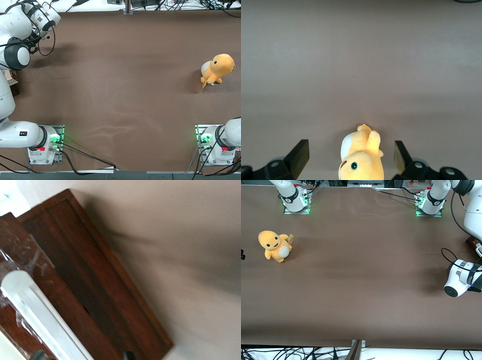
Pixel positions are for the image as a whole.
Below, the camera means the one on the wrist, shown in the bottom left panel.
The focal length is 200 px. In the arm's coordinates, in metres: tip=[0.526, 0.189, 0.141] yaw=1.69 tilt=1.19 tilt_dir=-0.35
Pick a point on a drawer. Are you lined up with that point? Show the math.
Drawer: pixel (100, 308)
Where the gripper would land if it went straight down: (190, 247)
Gap right in the picture ~ -0.053 m
Gap up in the picture ~ -0.160 m
Picture right, in the arm's axes = (cos(yaw), sin(yaw)) = (cos(1.69), sin(1.69)) = (-0.119, 0.993)
Picture up, in the arm's axes = (-sin(yaw), cos(yaw)) = (-0.993, -0.119)
Move = gap right * picture right + gap up * picture up = -0.053 * (-0.119, 0.993) + (-0.160) * (-0.993, -0.119) = (0.165, -0.034) m
New position = tip + move = (0.526, 0.189) + (0.165, -0.034) = (0.691, 0.155) m
Length of the move = sqrt(0.165**2 + (-0.034)**2) = 0.168 m
Lined up (within 0.02 m)? 0.168 >= 0.02, so no
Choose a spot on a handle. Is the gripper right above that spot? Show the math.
Handle: pixel (55, 335)
Where the gripper would land if it went straight down: (190, 247)
Gap right in the picture ~ -0.040 m
Gap up in the picture ~ -0.055 m
Picture right, in the arm's axes = (cos(yaw), sin(yaw)) = (cos(1.69), sin(1.69)) = (-0.119, 0.993)
Picture up, in the arm's axes = (-sin(yaw), cos(yaw)) = (-0.993, -0.119)
Move = gap right * picture right + gap up * picture up = -0.040 * (-0.119, 0.993) + (-0.055) * (-0.993, -0.119) = (0.059, -0.033) m
New position = tip + move = (0.526, 0.189) + (0.059, -0.033) = (0.585, 0.156) m
Length of the move = sqrt(0.059**2 + (-0.033)**2) = 0.068 m
Lined up (within 0.02 m)? 0.068 >= 0.02, so no
